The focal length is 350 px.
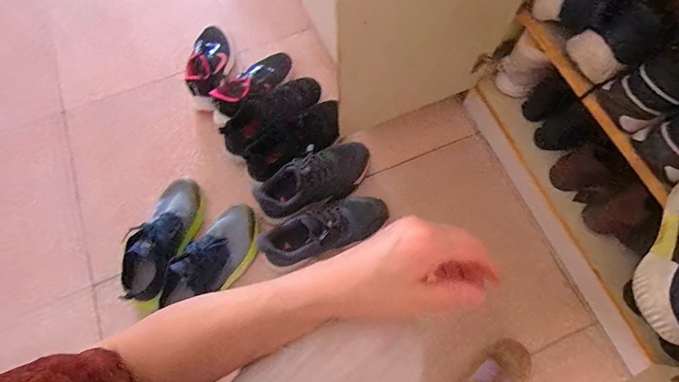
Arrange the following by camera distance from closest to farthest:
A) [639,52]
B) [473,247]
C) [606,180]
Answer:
[473,247]
[639,52]
[606,180]

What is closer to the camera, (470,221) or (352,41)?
(352,41)

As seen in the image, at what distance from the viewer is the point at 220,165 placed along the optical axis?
0.907 m

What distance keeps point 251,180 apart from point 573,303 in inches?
32.00

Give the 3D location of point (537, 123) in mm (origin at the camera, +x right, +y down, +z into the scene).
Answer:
(458, -156, 815)

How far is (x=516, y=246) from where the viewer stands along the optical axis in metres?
0.833

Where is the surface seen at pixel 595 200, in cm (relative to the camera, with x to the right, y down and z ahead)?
(53.3, 2.0, 73.3)

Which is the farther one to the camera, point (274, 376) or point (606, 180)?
point (606, 180)

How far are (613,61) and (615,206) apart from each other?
0.968 feet

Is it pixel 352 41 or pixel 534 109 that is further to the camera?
pixel 534 109

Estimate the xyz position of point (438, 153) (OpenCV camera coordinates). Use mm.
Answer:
(260, -100, 925)

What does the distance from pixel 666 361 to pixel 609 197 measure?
0.306 m

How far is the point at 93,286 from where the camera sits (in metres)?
0.823

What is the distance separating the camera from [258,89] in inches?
34.94

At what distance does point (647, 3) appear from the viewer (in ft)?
1.714

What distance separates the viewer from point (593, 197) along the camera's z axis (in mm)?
735

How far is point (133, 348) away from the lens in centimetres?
30.1

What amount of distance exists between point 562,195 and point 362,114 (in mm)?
483

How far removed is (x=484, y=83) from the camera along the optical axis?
87.3cm

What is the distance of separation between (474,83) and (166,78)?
33.78 inches

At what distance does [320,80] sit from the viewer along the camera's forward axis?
1050 mm

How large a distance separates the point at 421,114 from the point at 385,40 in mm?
360

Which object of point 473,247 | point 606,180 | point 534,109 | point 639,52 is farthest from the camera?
point 534,109
